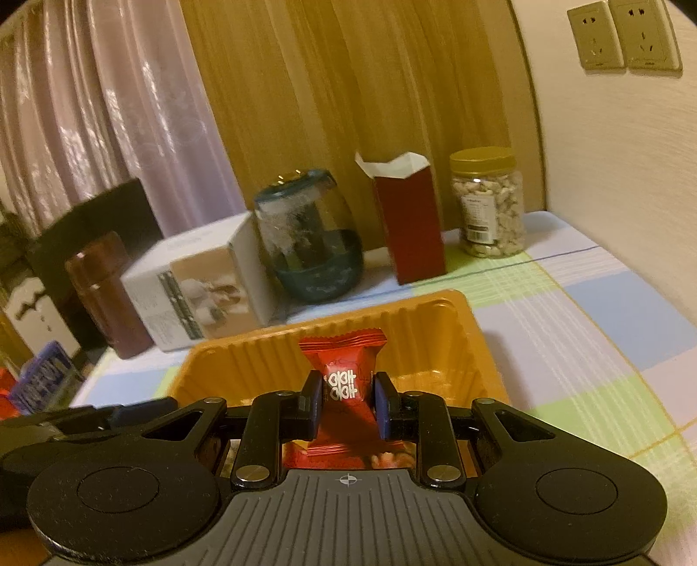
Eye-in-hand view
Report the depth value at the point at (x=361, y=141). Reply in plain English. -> It's 447 mm away.
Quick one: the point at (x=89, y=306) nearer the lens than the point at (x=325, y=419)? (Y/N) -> N
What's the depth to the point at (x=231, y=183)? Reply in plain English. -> Somewhere near 1292 mm.
